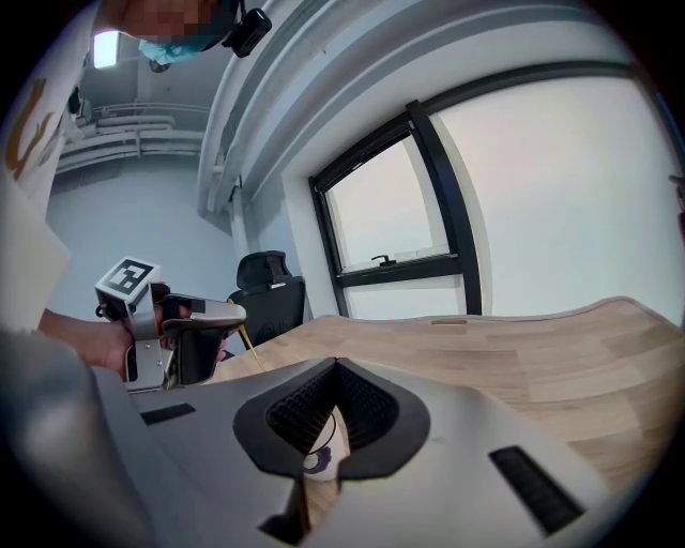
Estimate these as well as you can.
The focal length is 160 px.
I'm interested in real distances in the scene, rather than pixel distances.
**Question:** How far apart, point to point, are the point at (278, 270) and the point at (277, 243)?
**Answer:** Approx. 17.8 in

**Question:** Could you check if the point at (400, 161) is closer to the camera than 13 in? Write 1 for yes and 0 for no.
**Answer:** 0

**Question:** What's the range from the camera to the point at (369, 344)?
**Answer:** Approx. 19.0 in

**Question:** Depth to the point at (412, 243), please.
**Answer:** Approx. 33.8 in

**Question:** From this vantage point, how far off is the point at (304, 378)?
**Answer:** Approx. 3.1 in

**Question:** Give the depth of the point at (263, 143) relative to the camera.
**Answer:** Approx. 35.1 in

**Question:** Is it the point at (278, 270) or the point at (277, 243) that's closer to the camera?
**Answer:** The point at (278, 270)

